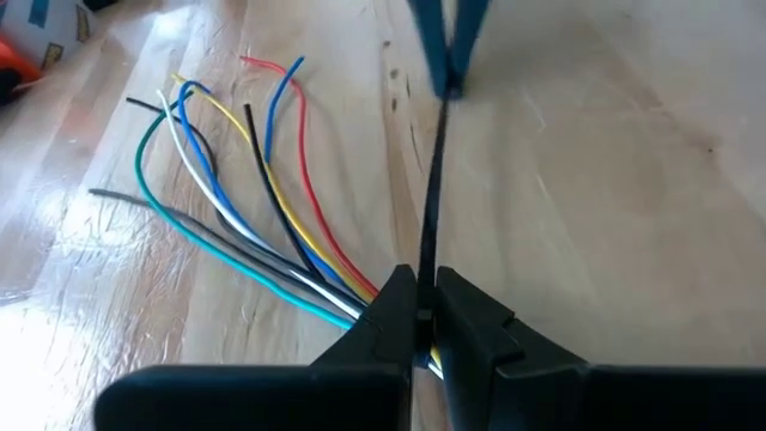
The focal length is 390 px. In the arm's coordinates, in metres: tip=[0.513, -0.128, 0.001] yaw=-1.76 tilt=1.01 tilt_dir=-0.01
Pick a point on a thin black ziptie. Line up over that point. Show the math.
Thin black ziptie: at (432, 180)
Spot straight below the gripper: (428, 300)
Gap right in the picture ≈ 0.006 m
Gap up in the picture ≈ 0.045 m
Picture right, in the arm's axes = (cos(yaw), sin(yaw)) = (cos(-1.76), sin(-1.76)) = (-0.188, -0.982)
Picture up, in the arm's axes = (-sin(yaw), cos(yaw)) = (0.982, -0.188)
Move = gap right * picture right + gap up * picture up = 0.006 * (-0.188, -0.982) + 0.045 * (0.982, -0.188) = (0.043, -0.014) m
New position = tip + move = (0.513, -0.128) + (0.043, -0.014) = (0.556, -0.142) m
Distance to move = sqrt(0.043^2 + (-0.014)^2) = 0.045 m
Lined up before the move (within 0.02 m)? 0.045 >= 0.02, so no
